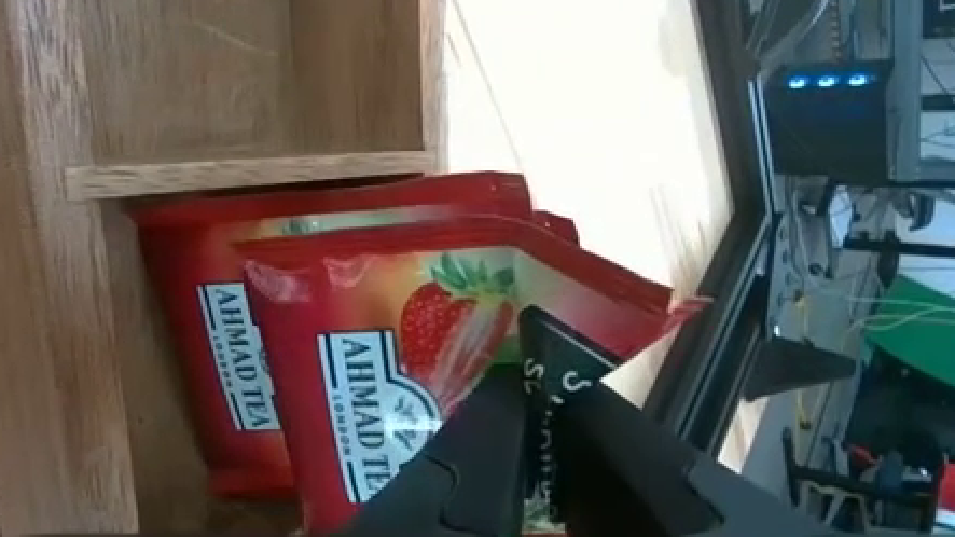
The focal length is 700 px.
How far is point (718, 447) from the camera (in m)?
0.40
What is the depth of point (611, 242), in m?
0.31
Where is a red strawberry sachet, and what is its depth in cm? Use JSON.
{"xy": [389, 305], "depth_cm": 10.0}
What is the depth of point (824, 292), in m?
4.01
